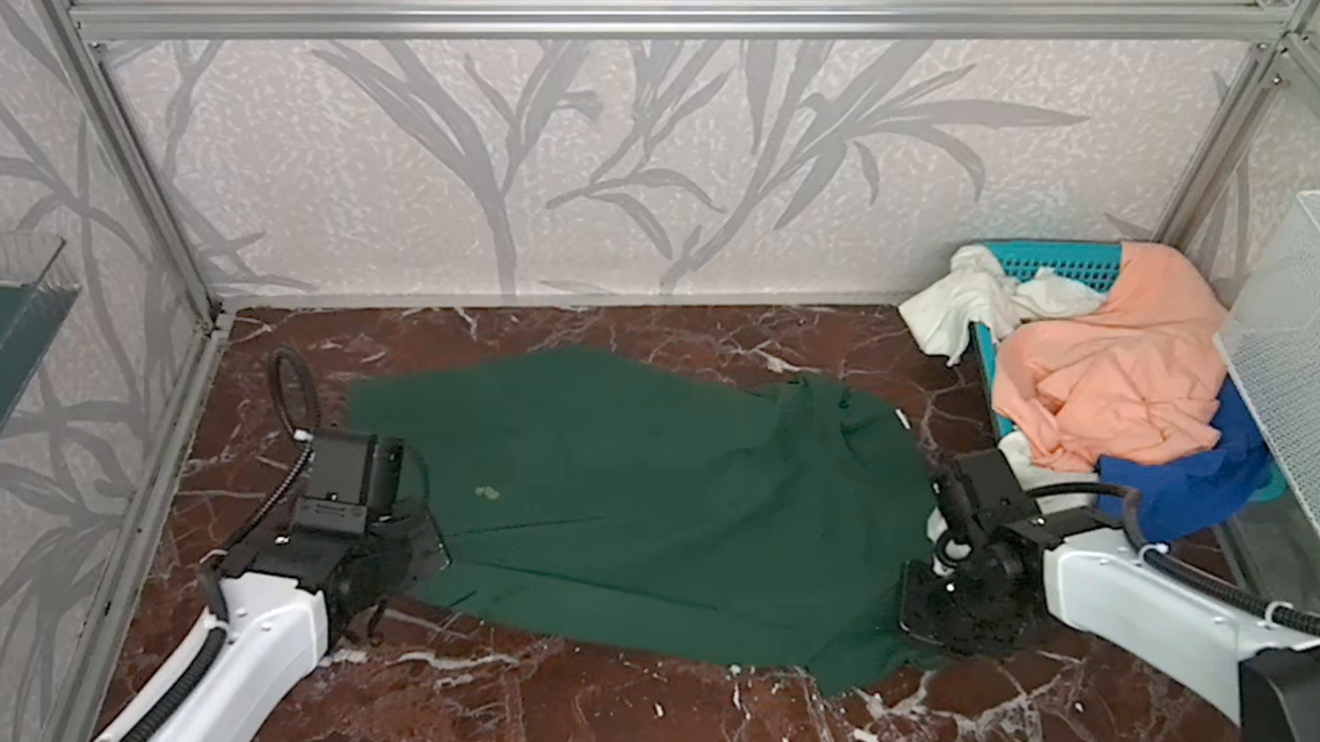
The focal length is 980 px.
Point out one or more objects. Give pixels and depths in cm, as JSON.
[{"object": "peach pink t-shirt", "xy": [1132, 377], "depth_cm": 103.5}, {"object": "teal plastic laundry basket", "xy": [1095, 267], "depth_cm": 117.3}]
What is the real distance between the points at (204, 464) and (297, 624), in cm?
59.1
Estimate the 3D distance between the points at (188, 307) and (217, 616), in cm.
79.2
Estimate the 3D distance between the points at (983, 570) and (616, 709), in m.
0.372
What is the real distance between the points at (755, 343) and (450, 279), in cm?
39.9
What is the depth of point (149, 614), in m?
0.969
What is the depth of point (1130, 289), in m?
1.158
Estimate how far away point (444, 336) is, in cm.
121.6
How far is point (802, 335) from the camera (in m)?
1.216
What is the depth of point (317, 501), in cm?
67.1
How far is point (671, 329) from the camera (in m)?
1.219
